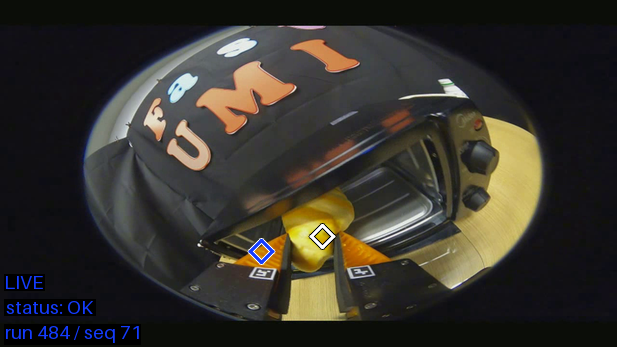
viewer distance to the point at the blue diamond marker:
0.10 metres
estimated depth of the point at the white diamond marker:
0.11 metres
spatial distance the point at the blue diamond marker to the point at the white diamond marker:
0.06 metres
